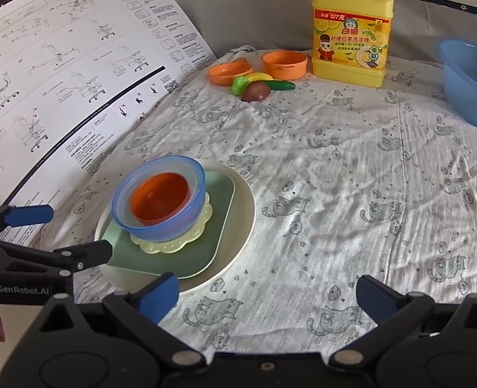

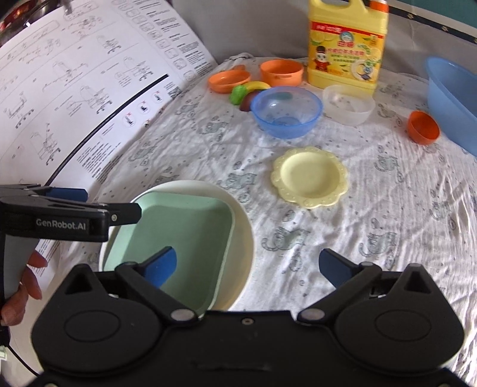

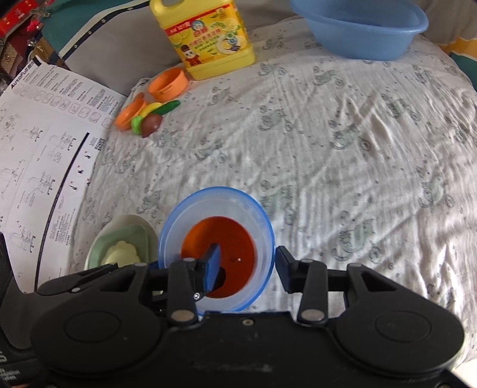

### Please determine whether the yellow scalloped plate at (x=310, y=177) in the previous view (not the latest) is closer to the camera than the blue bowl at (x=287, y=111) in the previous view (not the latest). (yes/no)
yes

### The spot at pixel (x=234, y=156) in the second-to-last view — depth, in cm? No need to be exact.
31 cm

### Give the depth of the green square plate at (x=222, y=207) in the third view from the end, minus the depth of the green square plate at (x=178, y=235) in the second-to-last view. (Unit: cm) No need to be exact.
5 cm

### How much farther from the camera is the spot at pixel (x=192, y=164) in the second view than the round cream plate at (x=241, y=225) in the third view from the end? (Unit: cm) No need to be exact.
5 cm

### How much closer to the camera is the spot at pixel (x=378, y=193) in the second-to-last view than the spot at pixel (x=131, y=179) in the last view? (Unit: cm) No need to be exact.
11 cm

